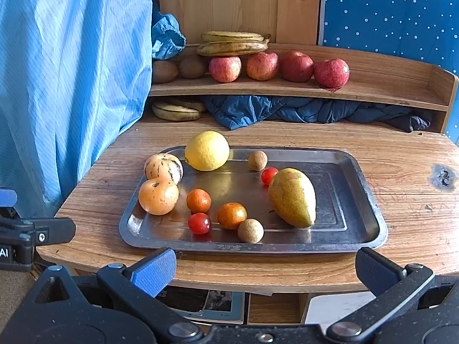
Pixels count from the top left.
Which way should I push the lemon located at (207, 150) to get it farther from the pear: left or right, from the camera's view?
left
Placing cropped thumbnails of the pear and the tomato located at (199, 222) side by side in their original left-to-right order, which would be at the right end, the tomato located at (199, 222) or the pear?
the pear
